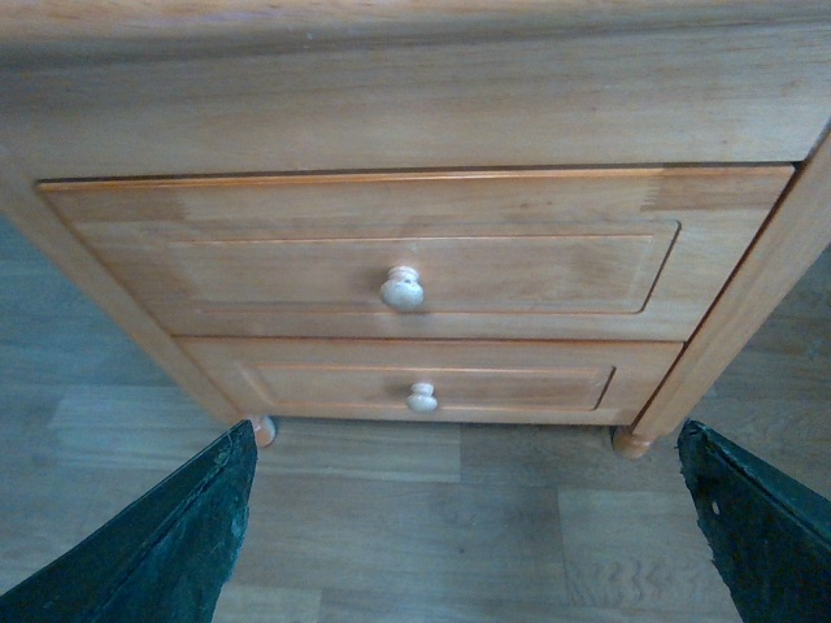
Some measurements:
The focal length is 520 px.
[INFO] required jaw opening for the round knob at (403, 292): 23 millimeters
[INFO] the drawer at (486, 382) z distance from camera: 409 millimeters
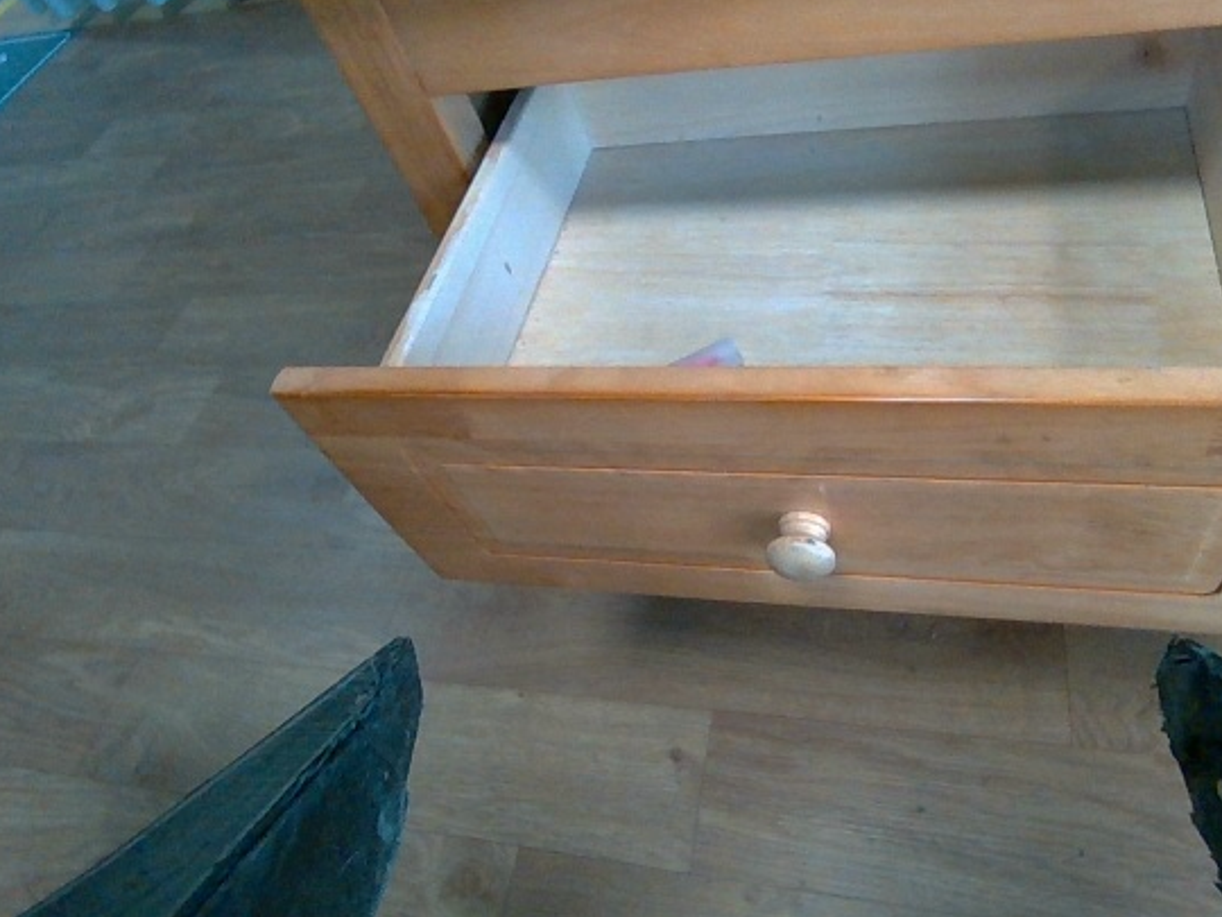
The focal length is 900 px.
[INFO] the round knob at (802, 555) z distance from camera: 317 millimeters
